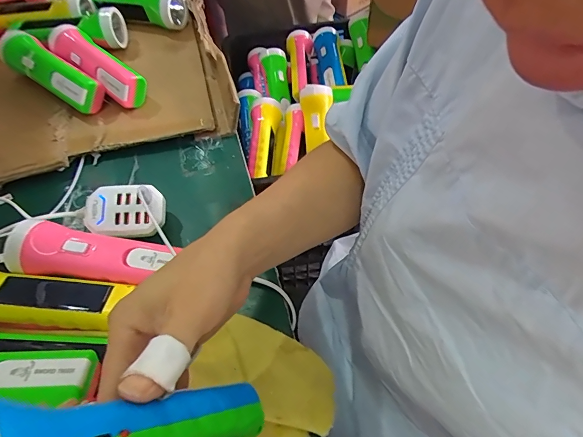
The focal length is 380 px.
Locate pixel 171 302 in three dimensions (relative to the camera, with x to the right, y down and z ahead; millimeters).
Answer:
(-64, 45, 202)

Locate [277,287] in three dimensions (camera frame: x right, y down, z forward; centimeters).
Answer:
(-1.3, 6.5, 35.7)

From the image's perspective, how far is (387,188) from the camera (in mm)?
284

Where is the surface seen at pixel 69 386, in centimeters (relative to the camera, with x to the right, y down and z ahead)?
(-14.3, 10.8, 24.4)

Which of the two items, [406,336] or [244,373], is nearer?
[406,336]

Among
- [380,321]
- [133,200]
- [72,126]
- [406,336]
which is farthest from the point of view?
[72,126]

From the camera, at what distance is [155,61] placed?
0.556 metres

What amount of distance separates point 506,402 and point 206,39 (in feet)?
1.711

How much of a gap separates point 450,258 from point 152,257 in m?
0.251

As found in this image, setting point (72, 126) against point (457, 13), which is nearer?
point (457, 13)

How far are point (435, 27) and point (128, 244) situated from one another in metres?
0.297

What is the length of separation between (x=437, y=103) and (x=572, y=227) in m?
0.125

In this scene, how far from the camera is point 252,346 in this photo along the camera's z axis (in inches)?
12.67

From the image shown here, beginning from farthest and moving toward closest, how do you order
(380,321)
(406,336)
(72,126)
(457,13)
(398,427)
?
1. (72,126)
2. (398,427)
3. (380,321)
4. (406,336)
5. (457,13)

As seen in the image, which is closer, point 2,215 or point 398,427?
point 398,427

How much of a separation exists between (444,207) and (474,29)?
0.329 feet

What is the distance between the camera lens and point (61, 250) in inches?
13.19

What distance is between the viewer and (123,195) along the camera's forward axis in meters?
0.380

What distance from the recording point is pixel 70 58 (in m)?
0.519

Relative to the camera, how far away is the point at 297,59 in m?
0.728

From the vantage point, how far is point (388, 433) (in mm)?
335

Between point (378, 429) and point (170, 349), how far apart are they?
25.1cm

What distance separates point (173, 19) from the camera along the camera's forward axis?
55.3 cm
